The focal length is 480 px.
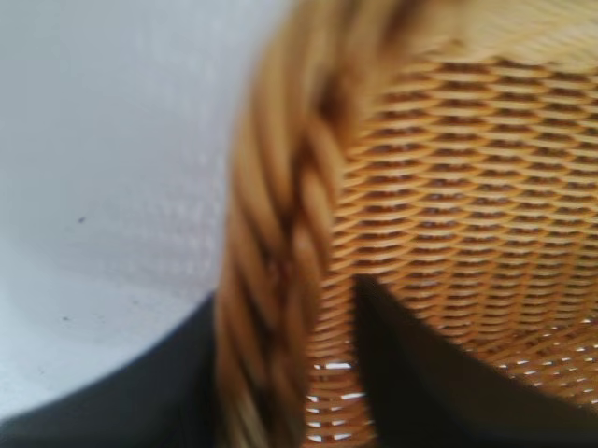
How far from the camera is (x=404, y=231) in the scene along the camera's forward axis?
0.17 metres

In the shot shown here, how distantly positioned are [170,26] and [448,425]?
115 millimetres

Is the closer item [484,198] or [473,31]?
[473,31]

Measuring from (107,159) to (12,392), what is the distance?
0.09 meters

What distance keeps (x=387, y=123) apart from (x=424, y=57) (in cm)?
2.1

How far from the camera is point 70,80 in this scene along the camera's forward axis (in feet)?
0.41

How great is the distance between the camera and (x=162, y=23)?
12.7 centimetres

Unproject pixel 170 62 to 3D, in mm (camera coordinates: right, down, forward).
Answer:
(-36, -41, 131)

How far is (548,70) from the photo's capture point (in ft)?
0.51

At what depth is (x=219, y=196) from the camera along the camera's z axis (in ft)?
0.50

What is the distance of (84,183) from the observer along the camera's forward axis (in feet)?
0.45

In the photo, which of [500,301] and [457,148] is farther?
[500,301]

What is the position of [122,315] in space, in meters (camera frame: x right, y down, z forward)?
(-0.060, 0.034, 0.159)

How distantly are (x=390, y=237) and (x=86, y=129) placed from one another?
10.0 cm

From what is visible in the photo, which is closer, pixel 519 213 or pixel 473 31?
pixel 473 31

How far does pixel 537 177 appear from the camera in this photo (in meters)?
0.17

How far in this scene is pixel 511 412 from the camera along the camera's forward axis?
60 millimetres

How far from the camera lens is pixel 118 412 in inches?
2.41

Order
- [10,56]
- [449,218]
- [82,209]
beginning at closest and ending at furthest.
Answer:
[10,56] < [82,209] < [449,218]

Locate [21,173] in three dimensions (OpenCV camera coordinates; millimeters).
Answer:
(-77, -10, 132)

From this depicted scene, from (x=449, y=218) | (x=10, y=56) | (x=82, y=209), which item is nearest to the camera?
(x=10, y=56)

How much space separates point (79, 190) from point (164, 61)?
0.04 meters

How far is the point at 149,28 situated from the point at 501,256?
0.464 feet
